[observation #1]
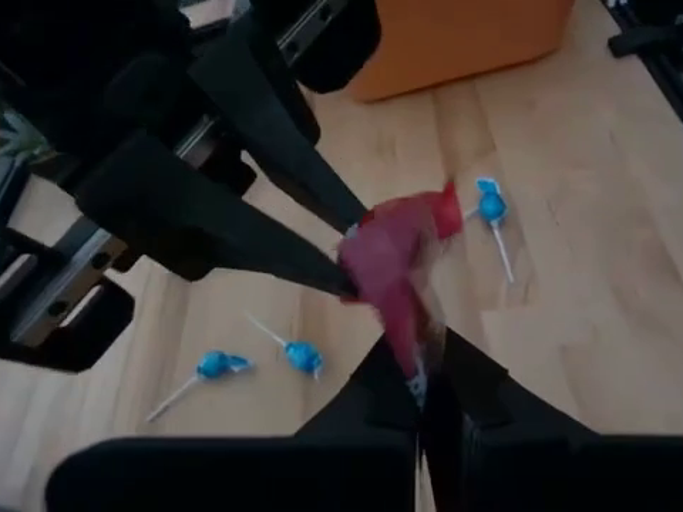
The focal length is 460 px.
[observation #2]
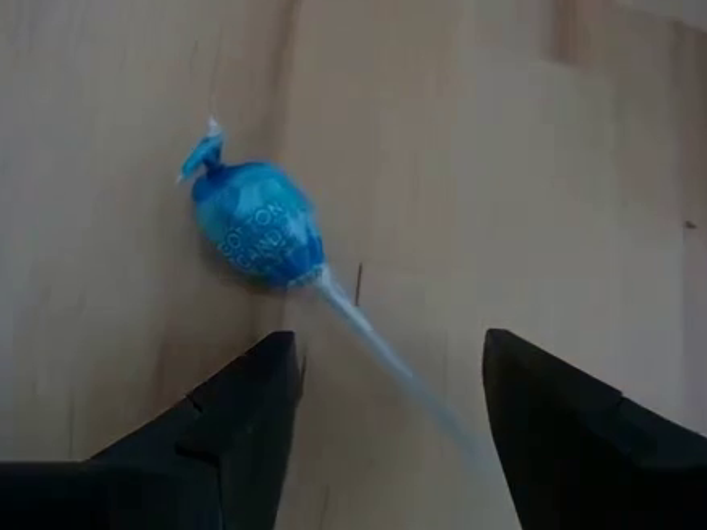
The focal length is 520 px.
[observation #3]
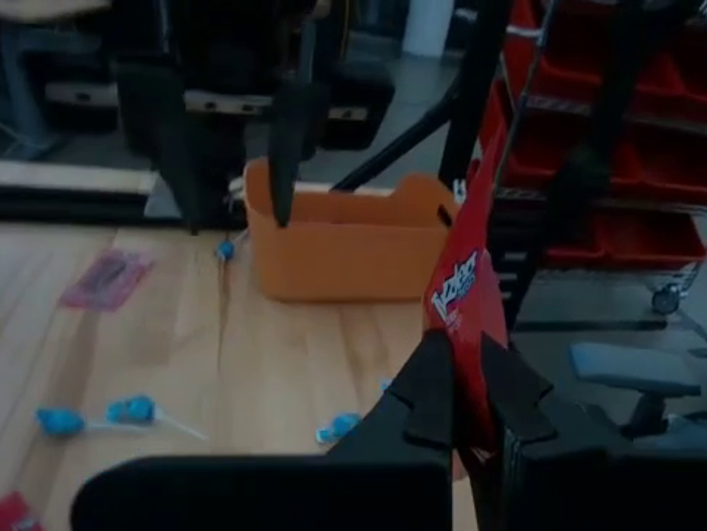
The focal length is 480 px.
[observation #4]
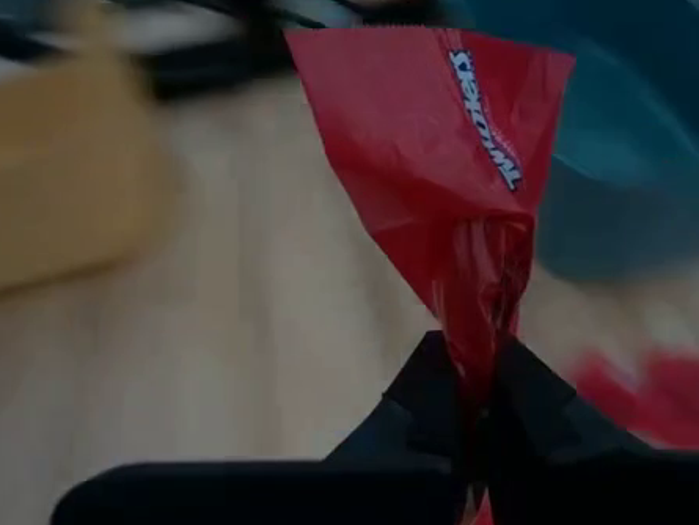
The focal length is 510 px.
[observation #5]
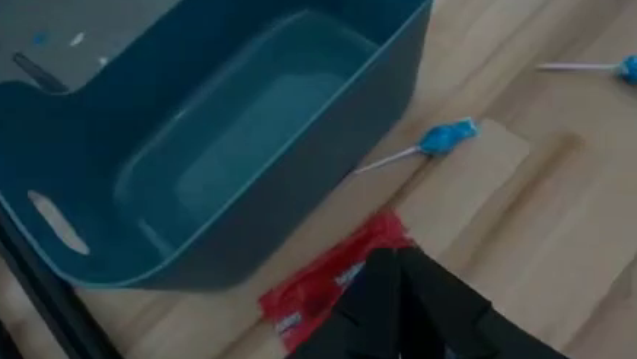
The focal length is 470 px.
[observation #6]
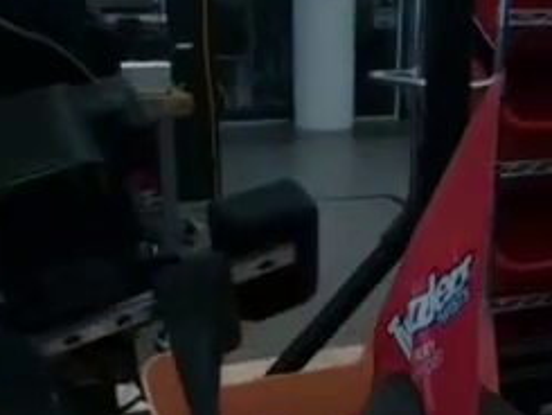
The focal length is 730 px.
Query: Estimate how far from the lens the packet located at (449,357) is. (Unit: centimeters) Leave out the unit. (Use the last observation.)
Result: 8.8
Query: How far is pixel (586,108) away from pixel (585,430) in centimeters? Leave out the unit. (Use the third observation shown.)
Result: 173.1
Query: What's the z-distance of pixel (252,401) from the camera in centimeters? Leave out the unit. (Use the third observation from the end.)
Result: 31.6
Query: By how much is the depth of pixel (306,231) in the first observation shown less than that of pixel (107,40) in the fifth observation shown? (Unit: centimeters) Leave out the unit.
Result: 125.9
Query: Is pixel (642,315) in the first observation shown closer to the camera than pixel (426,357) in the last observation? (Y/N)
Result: N
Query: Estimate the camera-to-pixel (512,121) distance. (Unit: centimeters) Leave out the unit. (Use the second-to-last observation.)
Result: 34.2
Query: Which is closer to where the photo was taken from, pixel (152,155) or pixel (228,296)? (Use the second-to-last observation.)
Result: pixel (228,296)
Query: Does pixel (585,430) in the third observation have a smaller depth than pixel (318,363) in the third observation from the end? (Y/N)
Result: Y
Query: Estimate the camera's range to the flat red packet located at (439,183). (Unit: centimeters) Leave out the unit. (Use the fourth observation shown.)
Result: 8.4
